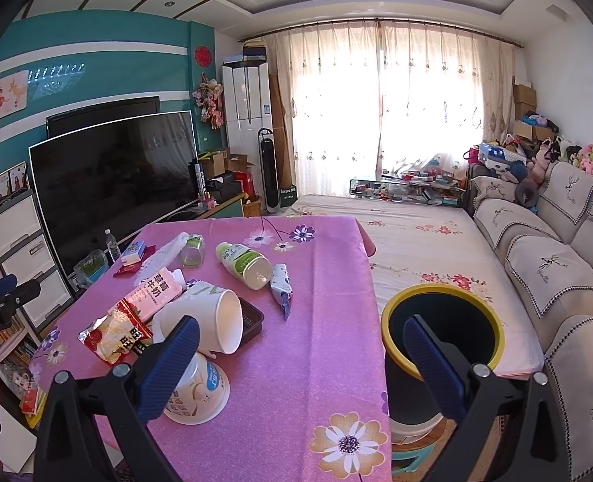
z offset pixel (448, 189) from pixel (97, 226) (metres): 0.95
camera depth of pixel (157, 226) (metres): 0.65
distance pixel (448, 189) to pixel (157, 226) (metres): 2.57
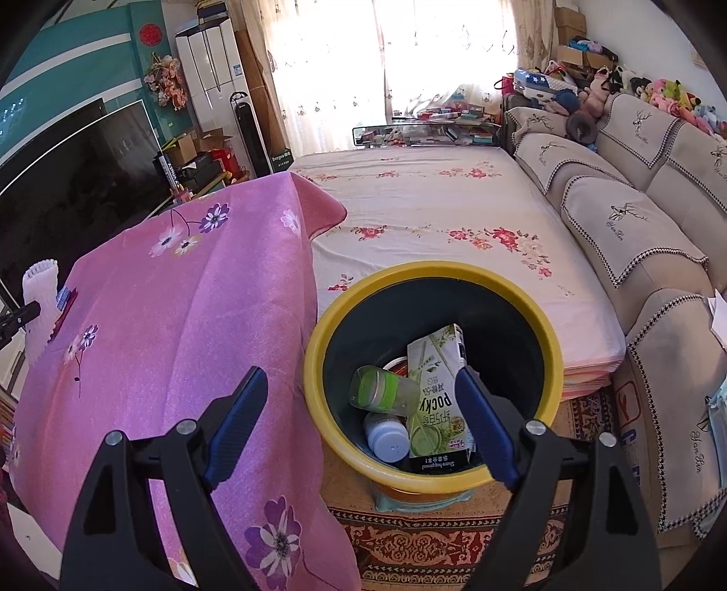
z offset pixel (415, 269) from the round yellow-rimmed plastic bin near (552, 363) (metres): 0.11
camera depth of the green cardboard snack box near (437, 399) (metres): 0.29
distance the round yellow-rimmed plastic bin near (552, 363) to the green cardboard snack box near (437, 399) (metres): 0.14
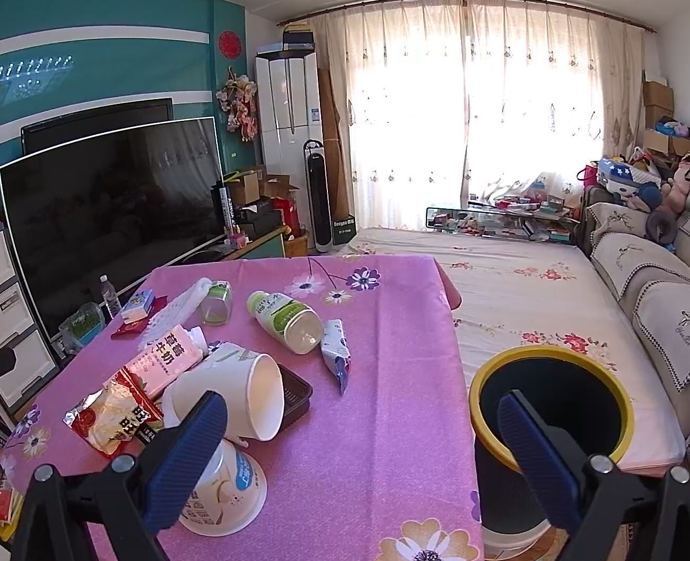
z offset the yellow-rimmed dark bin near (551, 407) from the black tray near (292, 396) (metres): 0.12
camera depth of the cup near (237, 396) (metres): 0.23
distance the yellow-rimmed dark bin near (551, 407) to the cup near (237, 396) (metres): 0.46
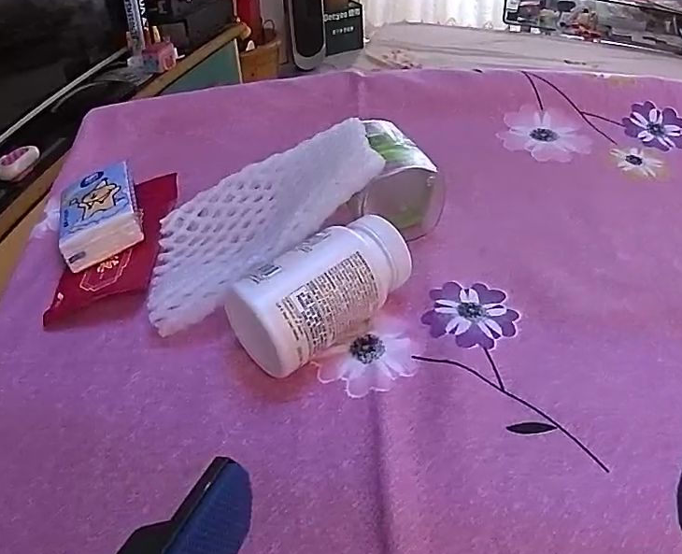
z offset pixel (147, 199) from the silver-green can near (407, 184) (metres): 0.08
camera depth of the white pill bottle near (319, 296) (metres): 0.24
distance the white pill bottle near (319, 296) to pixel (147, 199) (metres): 0.20
